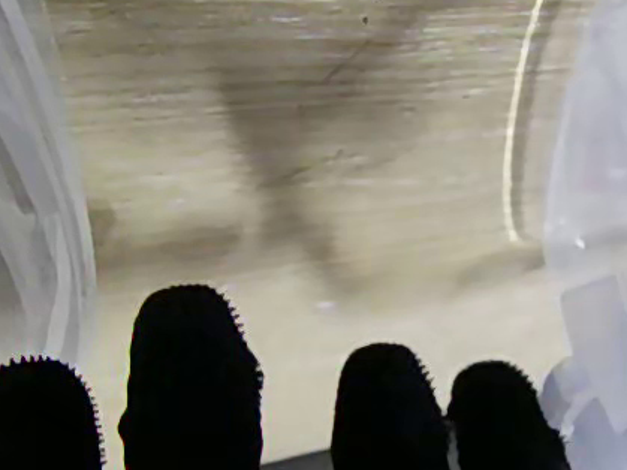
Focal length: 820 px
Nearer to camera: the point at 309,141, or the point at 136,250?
The point at 309,141.
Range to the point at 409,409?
11.7 centimetres.
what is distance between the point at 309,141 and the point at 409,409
4.9 centimetres.
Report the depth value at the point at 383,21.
11.5 centimetres.
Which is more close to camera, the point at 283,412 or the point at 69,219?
The point at 69,219.
